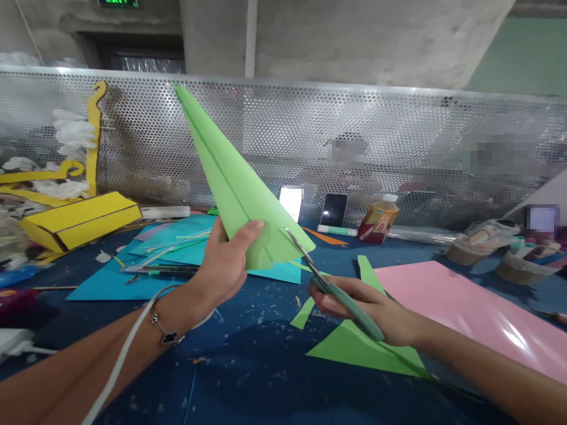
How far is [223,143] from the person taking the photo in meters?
0.23

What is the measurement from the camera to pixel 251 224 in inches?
8.46

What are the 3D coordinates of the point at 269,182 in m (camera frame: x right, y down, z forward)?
(-0.046, -0.132, 0.614)

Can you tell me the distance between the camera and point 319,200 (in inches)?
24.97

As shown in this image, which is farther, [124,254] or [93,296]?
[124,254]

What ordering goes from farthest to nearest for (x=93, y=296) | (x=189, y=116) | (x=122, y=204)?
(x=122, y=204) → (x=93, y=296) → (x=189, y=116)

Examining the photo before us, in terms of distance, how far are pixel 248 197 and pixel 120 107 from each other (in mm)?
600

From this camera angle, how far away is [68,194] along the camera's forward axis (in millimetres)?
462

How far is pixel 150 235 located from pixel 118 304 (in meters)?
0.23

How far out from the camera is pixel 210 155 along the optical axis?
21.6cm

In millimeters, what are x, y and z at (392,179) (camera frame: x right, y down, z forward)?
(334, -137, 629)

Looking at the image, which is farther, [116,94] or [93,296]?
[116,94]

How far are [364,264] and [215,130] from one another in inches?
17.89

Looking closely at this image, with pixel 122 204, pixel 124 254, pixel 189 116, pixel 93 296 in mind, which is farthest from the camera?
pixel 122 204

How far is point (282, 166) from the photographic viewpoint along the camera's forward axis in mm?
590

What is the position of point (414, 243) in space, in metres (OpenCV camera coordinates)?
(0.383, 0.122, 0.612)

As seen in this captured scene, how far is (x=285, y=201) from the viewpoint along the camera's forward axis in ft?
2.10

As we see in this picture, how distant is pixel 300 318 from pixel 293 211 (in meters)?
0.41

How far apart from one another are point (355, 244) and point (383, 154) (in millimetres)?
358

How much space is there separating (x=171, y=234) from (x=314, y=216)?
1.444ft

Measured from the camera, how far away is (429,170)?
2.062 feet

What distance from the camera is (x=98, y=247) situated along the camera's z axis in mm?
403
